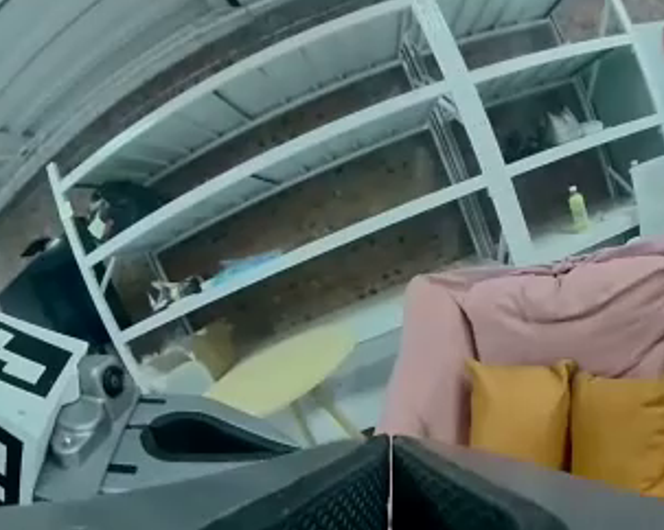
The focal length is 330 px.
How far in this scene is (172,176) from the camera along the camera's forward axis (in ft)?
7.06

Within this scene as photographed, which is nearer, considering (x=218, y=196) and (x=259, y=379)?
(x=259, y=379)

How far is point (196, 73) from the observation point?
2.04 metres

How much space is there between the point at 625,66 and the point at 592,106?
43.4cm

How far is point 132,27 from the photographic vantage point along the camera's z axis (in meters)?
1.89

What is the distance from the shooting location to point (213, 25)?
5.993 ft

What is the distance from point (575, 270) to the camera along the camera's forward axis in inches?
18.47

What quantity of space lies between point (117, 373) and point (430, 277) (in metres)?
0.62

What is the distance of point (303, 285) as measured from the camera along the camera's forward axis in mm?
2176

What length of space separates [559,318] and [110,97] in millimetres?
2834

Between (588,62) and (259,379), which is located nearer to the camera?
(259,379)

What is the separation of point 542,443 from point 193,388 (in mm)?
1556

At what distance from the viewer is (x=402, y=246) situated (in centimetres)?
205.2

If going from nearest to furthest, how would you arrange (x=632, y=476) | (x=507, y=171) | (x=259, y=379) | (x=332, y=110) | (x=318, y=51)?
(x=632, y=476), (x=259, y=379), (x=507, y=171), (x=318, y=51), (x=332, y=110)

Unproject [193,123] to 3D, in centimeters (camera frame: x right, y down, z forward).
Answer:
(-74.5, -74.3, 167.9)

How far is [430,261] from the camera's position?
202.8 centimetres

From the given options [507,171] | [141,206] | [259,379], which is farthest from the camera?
[141,206]

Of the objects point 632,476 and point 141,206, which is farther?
point 141,206

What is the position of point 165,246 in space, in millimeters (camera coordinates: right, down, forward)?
(-1137, -132, 2208)

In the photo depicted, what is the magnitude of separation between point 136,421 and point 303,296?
2008mm

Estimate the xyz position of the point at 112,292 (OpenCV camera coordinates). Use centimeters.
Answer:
(-138.5, 15.7, 195.8)

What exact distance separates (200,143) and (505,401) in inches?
84.70

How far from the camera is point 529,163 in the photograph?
124.5 centimetres
